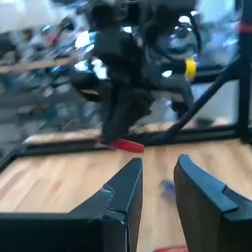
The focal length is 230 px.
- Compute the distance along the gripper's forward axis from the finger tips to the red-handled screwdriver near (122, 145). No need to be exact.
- about 19 cm
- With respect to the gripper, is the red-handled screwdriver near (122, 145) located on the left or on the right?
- left
